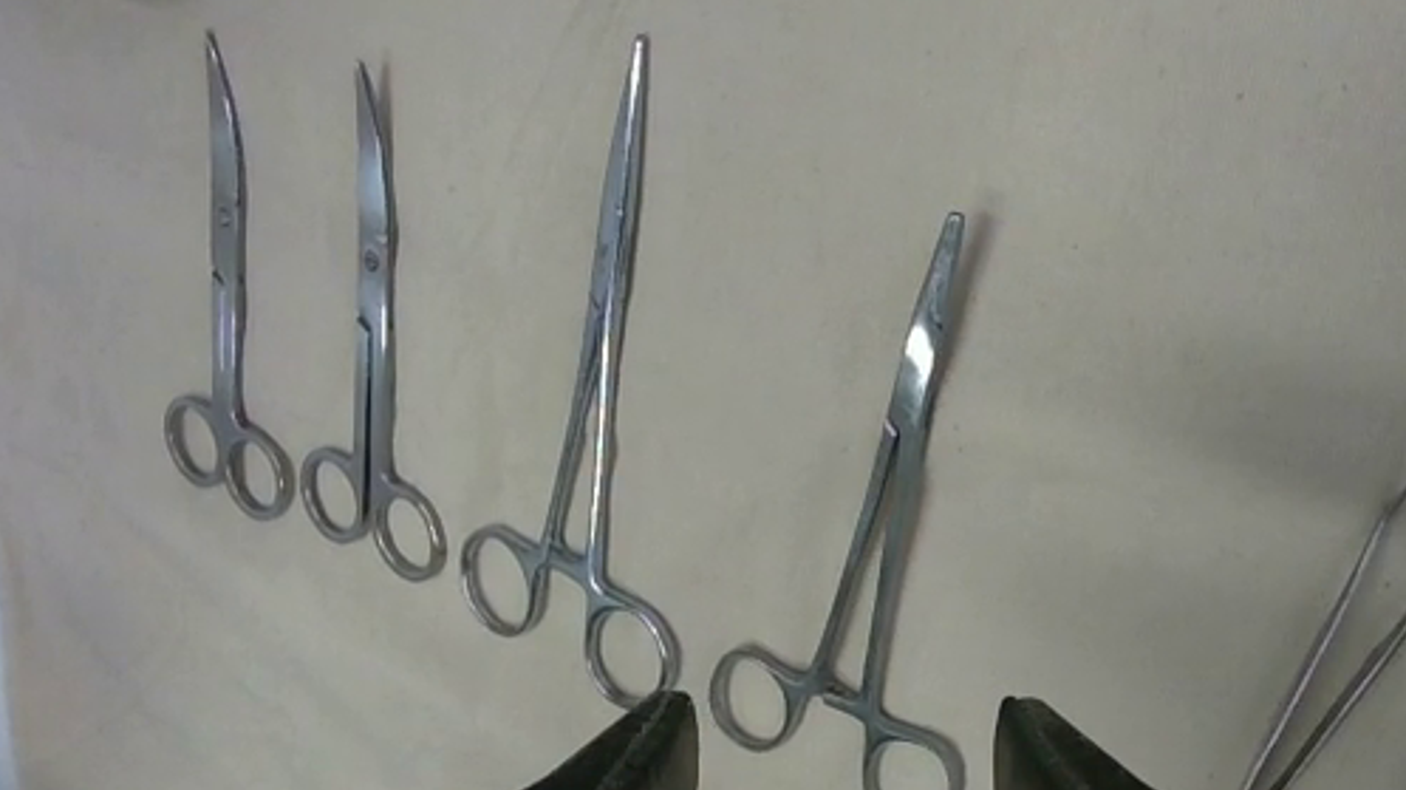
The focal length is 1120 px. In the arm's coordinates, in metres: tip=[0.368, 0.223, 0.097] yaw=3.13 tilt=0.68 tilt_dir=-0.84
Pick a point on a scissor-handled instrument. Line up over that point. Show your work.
Scissor-handled instrument: pixel (892, 502)
Going straight down, the gripper lands at: (1040, 514)
Gap right in the image ≈ -0.032 m
Gap up in the image ≈ -0.002 m
Image right, in the arm's axes = (cos(yaw), sin(yaw)) = (cos(3.13), sin(3.13)) = (-1.000, 0.012)
Image up, in the arm's axes = (-sin(yaw), cos(yaw)) = (-0.012, -1.000)
Move = gap right · image right + gap up · image up = -0.032 · (-1.000, 0.012) + (-0.002) · (-0.012, -1.000) = (0.032, 0.002) m
New position = tip + move = (0.368, 0.223) + (0.032, 0.002) = (0.400, 0.225) m
Distance to move = √(0.032² + 0.002²) = 0.032 m
Lined up before the move (within 0.02 m)? 0.032 ≥ 0.02, so no
